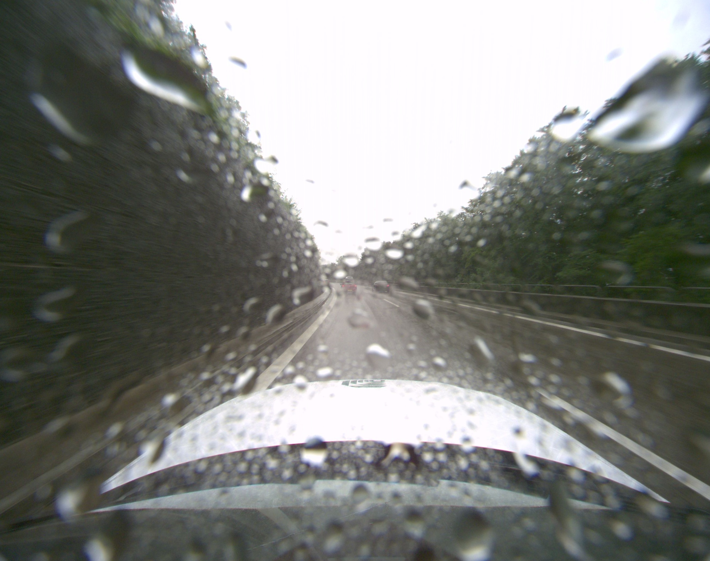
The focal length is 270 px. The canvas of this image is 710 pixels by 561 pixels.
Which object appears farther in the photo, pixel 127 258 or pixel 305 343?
pixel 305 343

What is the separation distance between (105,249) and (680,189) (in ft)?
73.1

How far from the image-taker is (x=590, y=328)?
802cm

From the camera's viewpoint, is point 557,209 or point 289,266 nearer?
point 289,266

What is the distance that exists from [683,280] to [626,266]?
78.6 inches

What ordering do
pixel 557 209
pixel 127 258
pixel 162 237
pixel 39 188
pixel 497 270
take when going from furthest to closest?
pixel 497 270
pixel 557 209
pixel 162 237
pixel 127 258
pixel 39 188

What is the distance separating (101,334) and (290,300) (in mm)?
8683

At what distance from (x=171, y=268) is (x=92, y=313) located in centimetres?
175

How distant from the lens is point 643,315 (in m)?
7.55

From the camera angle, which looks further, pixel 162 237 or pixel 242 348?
pixel 242 348

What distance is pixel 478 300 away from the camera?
1740 centimetres

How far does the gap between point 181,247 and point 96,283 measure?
1.97 m

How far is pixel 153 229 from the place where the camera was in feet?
15.4

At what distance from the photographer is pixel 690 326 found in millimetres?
6448

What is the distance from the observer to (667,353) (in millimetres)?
5324

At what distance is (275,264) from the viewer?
1155cm

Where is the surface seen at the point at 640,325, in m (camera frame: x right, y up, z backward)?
(7.95, -1.29, -7.53)

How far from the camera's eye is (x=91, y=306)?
3276 mm

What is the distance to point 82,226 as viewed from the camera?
11.4 feet

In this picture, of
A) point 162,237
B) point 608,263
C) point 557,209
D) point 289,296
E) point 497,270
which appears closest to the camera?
point 162,237

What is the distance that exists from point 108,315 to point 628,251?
20.1 metres

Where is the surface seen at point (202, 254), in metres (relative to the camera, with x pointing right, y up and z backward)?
(-3.54, 0.54, -5.98)

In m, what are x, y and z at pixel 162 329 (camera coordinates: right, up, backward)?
(-3.23, -0.82, -4.35)
